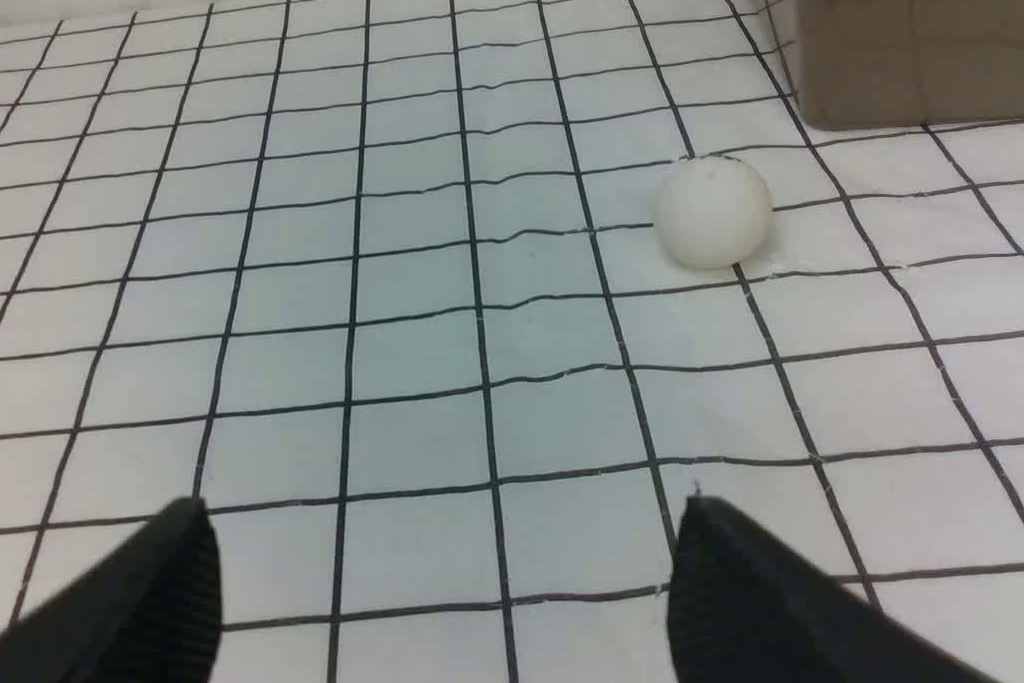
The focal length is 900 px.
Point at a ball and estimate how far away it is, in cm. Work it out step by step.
Pixel: (714, 212)
Edge pixels: (654, 213), (773, 213)
Span in the image = 773 - 654 = 119 px
Physical span ≈ 4.0 cm
Distance = focal length · physical span / span in the image = 900 · 4.0 / 119 = 30.3 cm
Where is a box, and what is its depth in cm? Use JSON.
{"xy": [924, 53], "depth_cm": 34.3}
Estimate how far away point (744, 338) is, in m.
0.310
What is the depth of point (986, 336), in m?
0.297
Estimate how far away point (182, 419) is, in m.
0.316
